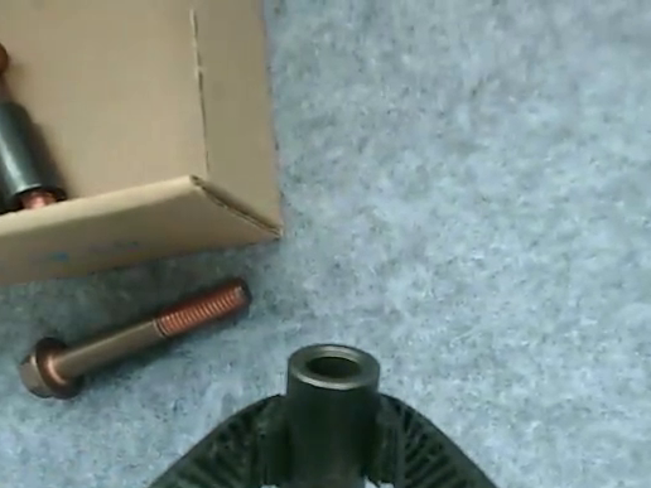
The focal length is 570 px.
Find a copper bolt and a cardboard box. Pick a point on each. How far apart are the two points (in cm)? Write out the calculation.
Copper bolt: at (53, 371), depth ≈ 17.7 cm
Cardboard box: at (145, 97), depth ≈ 19.1 cm
Offset across the image ≈ 9.3 cm
Depth offset = 19.1 - 17.7 = 1.4 cm
Straight-line distance = sqrt(offset across the image^2 + depth offset^2) = sqrt(9.3^2 + 1.4^2) = 9.4 cm
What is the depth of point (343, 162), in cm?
17.5
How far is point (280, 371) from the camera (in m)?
0.173
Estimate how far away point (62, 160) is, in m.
0.196
